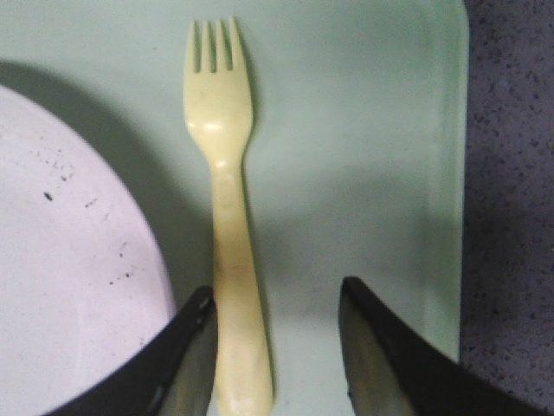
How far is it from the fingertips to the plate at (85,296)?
8.7cm

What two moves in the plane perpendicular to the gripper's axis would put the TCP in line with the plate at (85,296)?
7.5cm to the left and 2.1cm down

